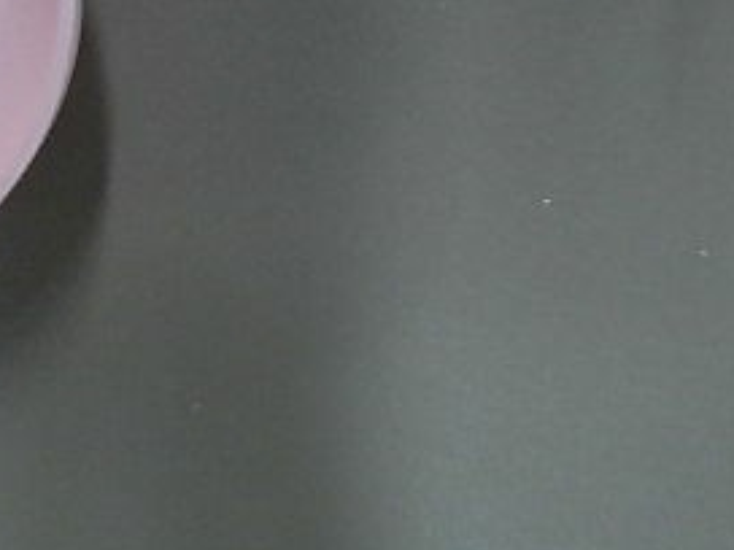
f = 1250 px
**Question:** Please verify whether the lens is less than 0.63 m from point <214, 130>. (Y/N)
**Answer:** Y.

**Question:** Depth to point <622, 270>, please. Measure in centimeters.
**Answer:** 30.2

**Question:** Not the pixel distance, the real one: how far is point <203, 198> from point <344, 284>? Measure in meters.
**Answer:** 0.040

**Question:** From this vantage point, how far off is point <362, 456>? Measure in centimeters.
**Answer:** 31.3

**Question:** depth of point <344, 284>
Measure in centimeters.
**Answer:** 30.7

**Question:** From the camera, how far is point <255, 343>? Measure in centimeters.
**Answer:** 31.0

